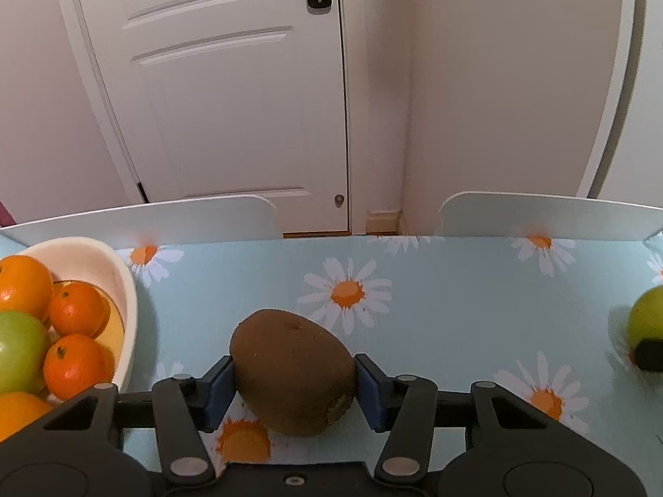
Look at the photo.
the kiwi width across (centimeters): 4.3
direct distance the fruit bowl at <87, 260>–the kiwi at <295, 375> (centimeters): 17.5
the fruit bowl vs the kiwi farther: fruit bowl
